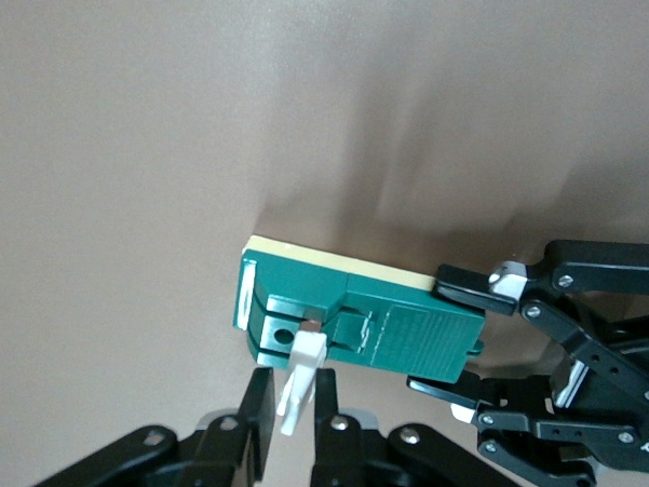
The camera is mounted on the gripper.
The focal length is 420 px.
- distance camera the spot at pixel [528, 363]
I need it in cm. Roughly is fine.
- It's 23 cm away.
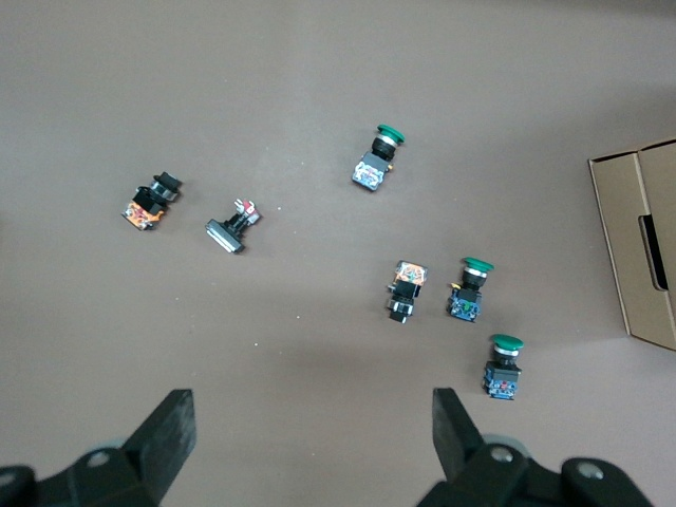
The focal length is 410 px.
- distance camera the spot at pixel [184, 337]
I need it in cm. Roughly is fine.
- It's 54 cm away.
